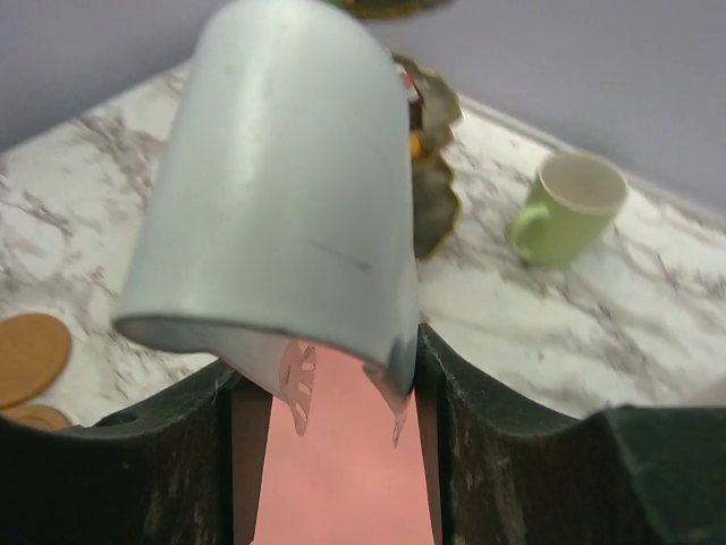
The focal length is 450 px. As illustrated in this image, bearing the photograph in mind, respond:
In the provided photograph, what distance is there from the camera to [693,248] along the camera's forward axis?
49.6cm

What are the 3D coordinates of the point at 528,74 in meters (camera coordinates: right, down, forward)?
(0.211, -0.263, 0.576)

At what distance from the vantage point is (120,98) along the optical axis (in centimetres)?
62.3

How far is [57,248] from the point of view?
18.35 inches

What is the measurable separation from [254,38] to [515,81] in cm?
59.8

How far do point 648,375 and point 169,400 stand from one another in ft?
1.449

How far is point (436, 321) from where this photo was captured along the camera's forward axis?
1.410ft

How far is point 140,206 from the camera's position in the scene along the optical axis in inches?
19.84

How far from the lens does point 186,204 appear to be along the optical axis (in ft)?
0.237

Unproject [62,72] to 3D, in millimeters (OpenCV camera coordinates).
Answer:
(-409, -274, 592)

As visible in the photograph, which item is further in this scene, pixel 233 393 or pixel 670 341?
pixel 670 341

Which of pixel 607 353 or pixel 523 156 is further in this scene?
pixel 523 156

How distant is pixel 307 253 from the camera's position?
0.247 ft

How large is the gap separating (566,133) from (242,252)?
0.622 meters

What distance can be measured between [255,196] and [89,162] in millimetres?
586

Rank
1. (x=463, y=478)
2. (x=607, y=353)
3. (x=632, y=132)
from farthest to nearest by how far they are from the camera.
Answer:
1. (x=632, y=132)
2. (x=607, y=353)
3. (x=463, y=478)

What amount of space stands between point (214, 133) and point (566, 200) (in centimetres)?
43.8

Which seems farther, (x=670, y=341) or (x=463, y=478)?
(x=670, y=341)

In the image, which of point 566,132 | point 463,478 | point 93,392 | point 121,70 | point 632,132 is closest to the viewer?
point 463,478

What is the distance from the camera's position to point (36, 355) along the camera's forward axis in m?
0.389

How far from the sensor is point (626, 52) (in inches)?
19.36

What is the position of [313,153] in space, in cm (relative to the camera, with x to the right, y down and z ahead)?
(-0.9, -2.1, 7.7)

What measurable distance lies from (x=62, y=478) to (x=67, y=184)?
1.937 feet
